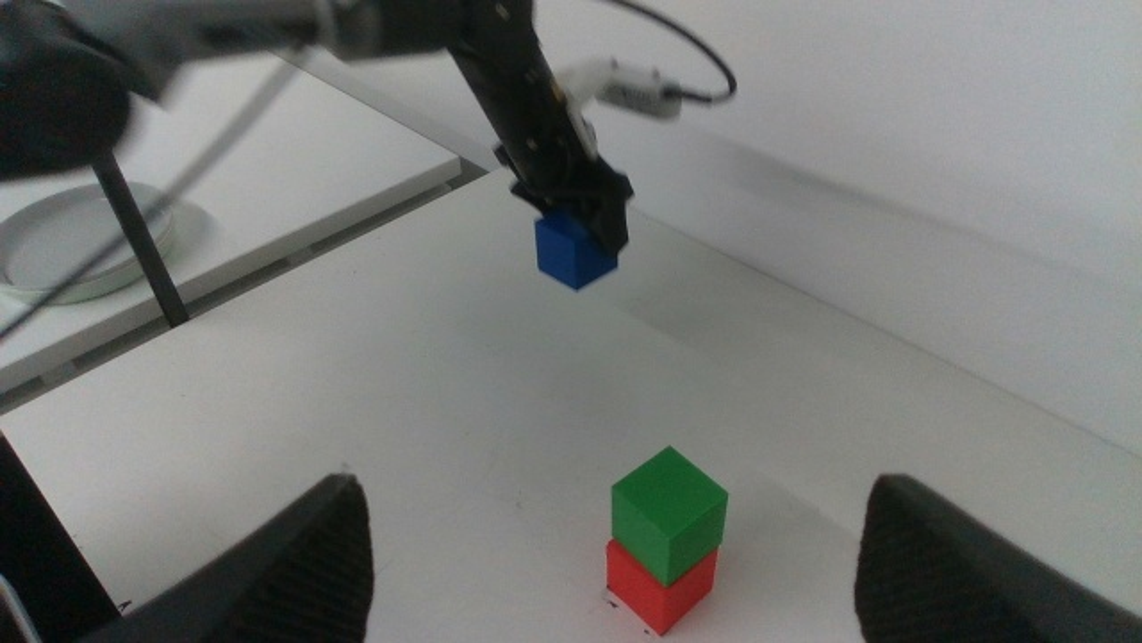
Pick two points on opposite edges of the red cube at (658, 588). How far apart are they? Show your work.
True span ≈ 6.5 cm
Edge pixels: (607, 584), (707, 592)
Apparent span = √((707 - 607)² + (592 - 584)²) = 100 px
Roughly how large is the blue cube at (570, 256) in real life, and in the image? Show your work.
True span ≈ 6.6 cm
Edge pixels: (535, 223), (595, 279)
Apparent span = √((595 - 535)² + (279 - 223)²) = 82 px
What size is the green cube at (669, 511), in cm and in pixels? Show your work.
True span ≈ 6.6 cm
Edge pixels: (629, 553), (704, 476)
Apparent span = √((704 - 629)² + (553 - 476)²) = 107 px
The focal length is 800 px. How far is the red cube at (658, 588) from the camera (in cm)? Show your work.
Depth = focal length × true span / apparent span = 800 × 6.5 / 100 = 52.0 cm
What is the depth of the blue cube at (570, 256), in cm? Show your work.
Depth = focal length × true span / apparent span = 800 × 6.6 / 82 = 64.4 cm
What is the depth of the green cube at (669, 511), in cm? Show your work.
Depth = focal length × true span / apparent span = 800 × 6.6 / 107 = 49.3 cm
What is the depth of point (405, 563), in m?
0.571
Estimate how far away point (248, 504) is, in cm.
61.6
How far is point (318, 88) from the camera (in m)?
1.160
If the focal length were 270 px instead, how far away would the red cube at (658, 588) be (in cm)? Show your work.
Depth = focal length × true span / apparent span = 270 × 6.5 / 100 = 17.6 cm
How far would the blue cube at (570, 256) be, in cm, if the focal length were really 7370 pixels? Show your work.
Depth = focal length × true span / apparent span = 7370 × 6.6 / 82 = 593.2 cm
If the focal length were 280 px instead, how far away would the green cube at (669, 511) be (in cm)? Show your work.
Depth = focal length × true span / apparent span = 280 × 6.6 / 107 = 17.3 cm
